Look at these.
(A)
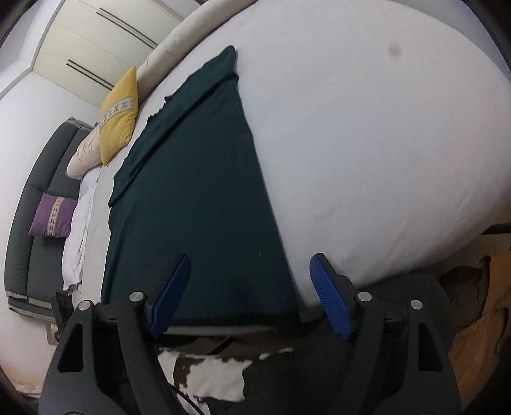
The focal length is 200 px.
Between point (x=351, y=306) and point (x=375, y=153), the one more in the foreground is point (x=351, y=306).
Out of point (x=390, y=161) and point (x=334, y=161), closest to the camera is point (x=390, y=161).
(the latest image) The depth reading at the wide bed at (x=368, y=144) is 12.9 centimeters.
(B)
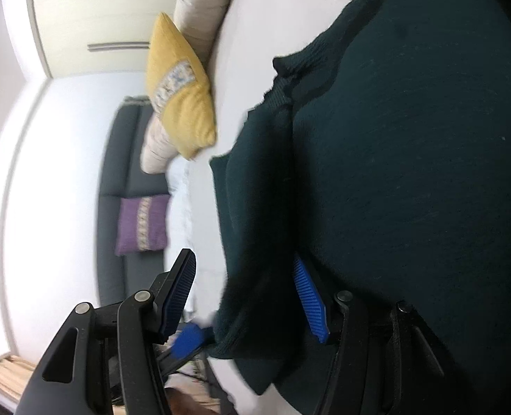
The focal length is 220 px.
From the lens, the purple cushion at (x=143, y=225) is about 130.7 centimeters away.
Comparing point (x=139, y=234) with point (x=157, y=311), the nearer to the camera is point (x=157, y=311).
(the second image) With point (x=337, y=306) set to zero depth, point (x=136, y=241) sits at 121.1 centimeters.
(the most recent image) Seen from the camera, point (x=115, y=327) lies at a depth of 5.7 centimeters.
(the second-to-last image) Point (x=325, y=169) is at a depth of 14.5 centimeters.
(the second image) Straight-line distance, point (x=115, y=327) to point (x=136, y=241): 145.5 centimeters.
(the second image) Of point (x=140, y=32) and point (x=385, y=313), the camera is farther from point (x=140, y=32).
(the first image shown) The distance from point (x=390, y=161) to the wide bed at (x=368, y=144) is 2.4 centimeters.
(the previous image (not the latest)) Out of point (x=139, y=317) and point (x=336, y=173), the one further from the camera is point (x=336, y=173).
